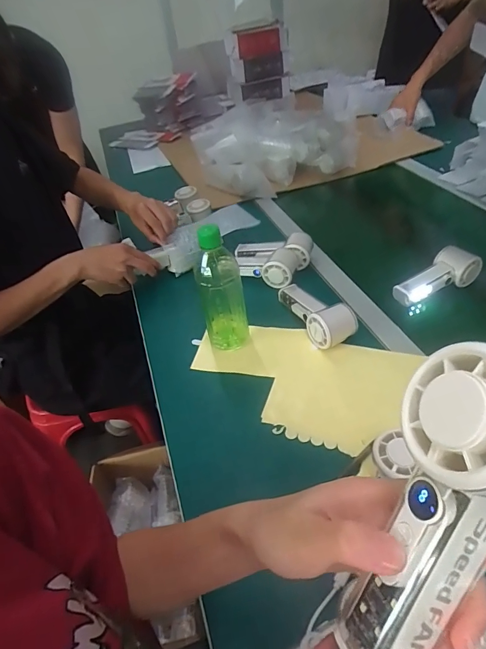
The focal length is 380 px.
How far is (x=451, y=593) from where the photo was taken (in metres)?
0.164

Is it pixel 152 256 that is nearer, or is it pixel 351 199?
pixel 152 256

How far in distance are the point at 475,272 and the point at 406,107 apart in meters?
0.782

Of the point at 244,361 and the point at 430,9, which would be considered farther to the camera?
the point at 430,9

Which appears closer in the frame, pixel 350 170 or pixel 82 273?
pixel 82 273

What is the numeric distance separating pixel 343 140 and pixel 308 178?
164 mm

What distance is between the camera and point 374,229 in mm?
1111

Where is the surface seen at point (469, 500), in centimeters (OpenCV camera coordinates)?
(9.1, 7.1, 15.4)

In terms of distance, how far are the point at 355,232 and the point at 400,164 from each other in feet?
0.719

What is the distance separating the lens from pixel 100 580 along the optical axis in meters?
0.286

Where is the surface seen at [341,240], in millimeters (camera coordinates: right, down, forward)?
(286, -243, 1113)

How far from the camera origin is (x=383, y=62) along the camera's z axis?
2.141 meters

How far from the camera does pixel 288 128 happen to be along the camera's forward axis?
105.6cm

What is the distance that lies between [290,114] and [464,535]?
1141 mm

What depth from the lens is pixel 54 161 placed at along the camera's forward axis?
33.12 inches

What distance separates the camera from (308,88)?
1.631 metres

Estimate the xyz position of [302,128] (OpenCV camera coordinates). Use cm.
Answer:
(16.3, -53.9, 105.6)

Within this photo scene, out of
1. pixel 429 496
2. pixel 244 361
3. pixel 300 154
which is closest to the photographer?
pixel 429 496

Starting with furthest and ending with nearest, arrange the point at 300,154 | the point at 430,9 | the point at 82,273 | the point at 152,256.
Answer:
the point at 430,9 > the point at 300,154 > the point at 152,256 > the point at 82,273

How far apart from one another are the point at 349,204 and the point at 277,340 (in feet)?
2.096

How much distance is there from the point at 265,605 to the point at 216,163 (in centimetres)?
106.4

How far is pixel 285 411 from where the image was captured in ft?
1.710

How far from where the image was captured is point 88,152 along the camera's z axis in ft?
5.619
